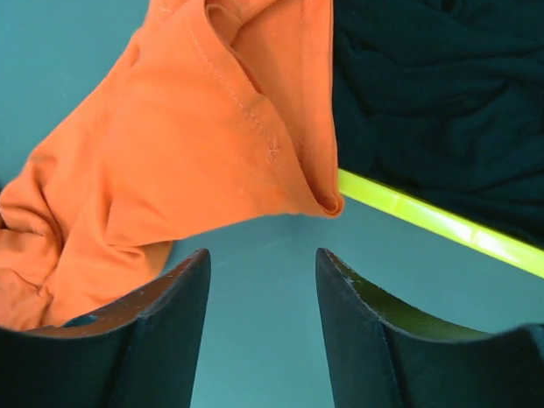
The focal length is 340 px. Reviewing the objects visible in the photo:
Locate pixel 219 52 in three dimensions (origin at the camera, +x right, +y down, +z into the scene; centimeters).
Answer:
(-2.4, -6.9, 15.7)

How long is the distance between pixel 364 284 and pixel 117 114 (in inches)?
7.07

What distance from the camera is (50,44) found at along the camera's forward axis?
285mm

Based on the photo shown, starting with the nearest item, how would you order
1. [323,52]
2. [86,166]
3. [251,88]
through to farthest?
1. [251,88]
2. [323,52]
3. [86,166]

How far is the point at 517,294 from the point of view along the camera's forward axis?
0.223 meters

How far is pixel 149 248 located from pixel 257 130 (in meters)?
0.128

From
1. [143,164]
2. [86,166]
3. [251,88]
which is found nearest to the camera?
[251,88]

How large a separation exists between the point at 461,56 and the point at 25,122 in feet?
1.110

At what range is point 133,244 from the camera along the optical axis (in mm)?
237

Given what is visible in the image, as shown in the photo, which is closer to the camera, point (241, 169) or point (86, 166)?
point (241, 169)

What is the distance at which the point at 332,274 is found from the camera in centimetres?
11.5

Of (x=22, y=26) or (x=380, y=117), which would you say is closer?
(x=380, y=117)

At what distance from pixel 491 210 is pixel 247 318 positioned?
7.20 inches

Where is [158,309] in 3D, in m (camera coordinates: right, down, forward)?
(-0.027, 0.025, 0.082)

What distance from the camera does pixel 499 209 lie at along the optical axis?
189mm

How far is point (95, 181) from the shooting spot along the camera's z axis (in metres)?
0.246

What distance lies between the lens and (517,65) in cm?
19.0

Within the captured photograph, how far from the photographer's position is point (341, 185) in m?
0.184

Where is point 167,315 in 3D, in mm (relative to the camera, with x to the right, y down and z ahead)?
(-26, 28, 86)

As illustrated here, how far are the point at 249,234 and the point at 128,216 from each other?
0.087 metres

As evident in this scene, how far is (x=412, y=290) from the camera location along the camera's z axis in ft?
0.781

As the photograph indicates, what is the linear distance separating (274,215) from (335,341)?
0.146 meters

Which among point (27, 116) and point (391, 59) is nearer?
point (391, 59)
